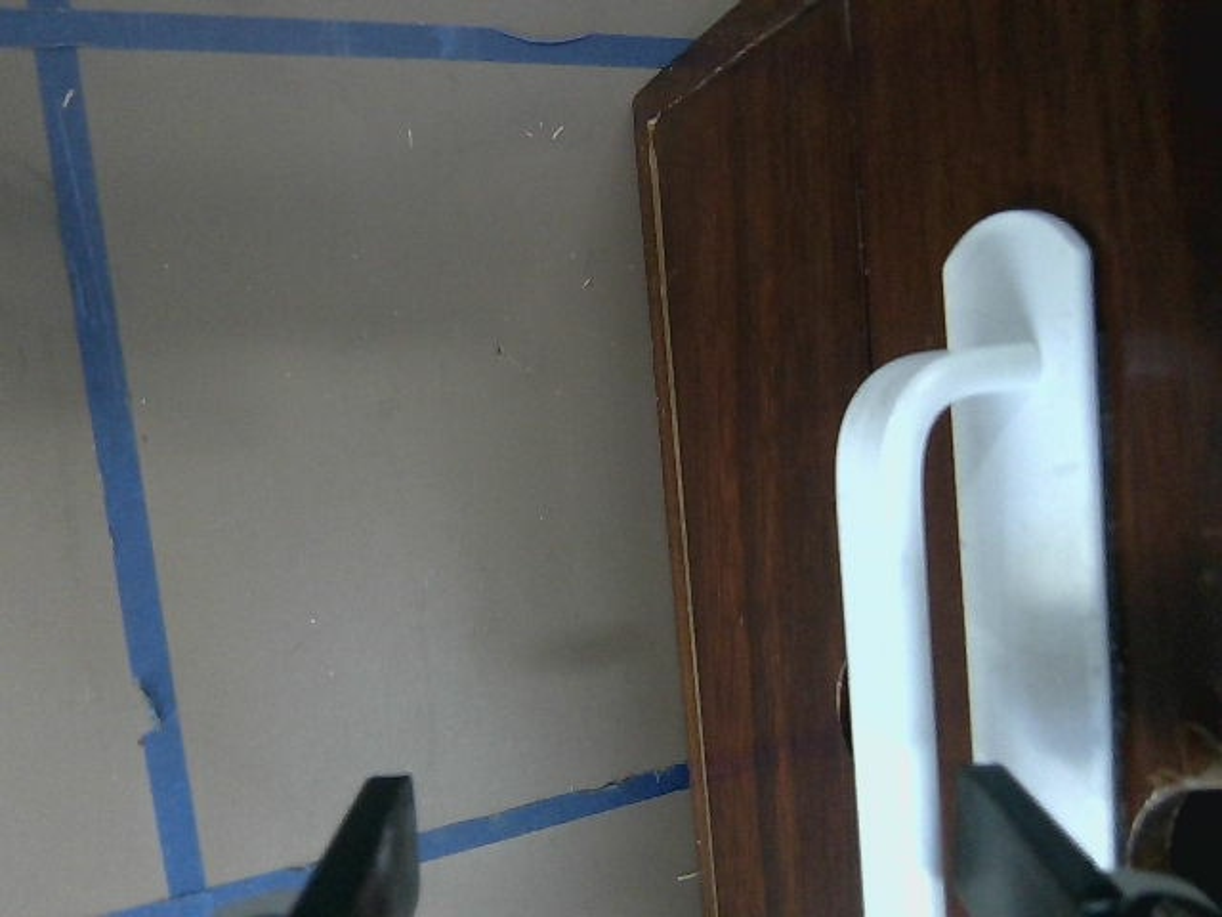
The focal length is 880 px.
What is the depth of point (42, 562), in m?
0.24
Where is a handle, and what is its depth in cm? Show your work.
Pixel: (1016, 276)
Edge pixels: (842, 570), (1101, 558)
Size in the image = sqrt((1101 - 842)^2 + (570 - 558)^2) = 259 px
Actual size ≈ 4.0 cm
Depth = focal length * actual size / size in the image = 880 * 4.0 / 259 = 13.6 cm
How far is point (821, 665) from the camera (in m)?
0.22
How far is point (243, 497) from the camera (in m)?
0.25
